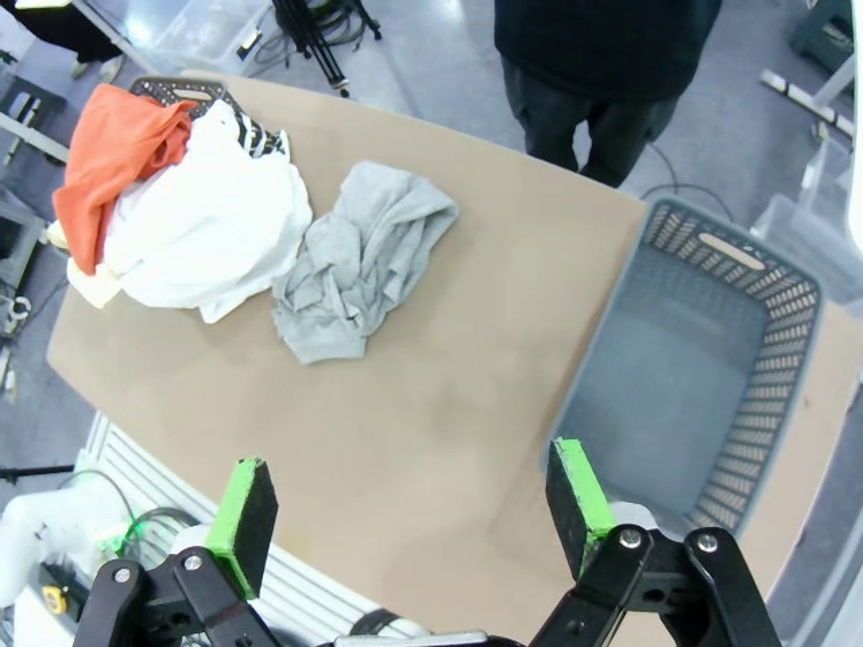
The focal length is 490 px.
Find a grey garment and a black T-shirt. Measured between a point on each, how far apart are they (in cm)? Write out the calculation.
Grey garment: pixel (364, 256), depth: about 55.6 cm
Black T-shirt: pixel (634, 50), depth: about 55.5 cm
Offset across the image: about 46.7 cm
Depth offset = 55.6 - 55.5 = 0.1 cm
Total distance = sqrt(offset across the image^2 + depth offset^2) = sqrt(46.7^2 + 0.1^2) = 46.7 cm
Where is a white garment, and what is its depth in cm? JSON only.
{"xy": [202, 236], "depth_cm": 51.7}
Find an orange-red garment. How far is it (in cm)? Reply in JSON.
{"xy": [127, 138], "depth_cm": 48.5}
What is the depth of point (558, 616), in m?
0.074
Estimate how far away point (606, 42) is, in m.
0.559
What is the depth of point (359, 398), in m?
0.591
